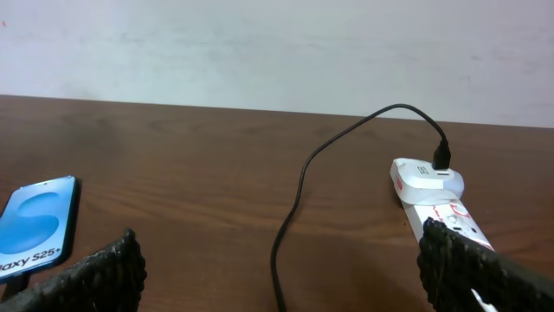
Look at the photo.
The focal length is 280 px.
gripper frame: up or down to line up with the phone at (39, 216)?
down

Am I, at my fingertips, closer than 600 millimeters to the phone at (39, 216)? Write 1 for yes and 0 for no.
1

